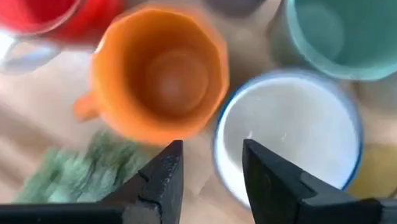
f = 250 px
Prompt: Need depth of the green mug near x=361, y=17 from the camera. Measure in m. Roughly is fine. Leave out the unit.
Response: 0.21

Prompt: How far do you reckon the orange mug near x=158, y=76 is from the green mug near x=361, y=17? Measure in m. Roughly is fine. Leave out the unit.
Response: 0.18

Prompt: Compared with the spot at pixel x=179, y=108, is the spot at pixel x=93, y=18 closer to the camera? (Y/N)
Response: Y.

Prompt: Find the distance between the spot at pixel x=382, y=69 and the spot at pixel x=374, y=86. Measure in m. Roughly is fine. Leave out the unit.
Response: 0.11

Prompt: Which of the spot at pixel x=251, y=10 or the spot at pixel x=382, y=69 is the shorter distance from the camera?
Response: spot at pixel x=382, y=69

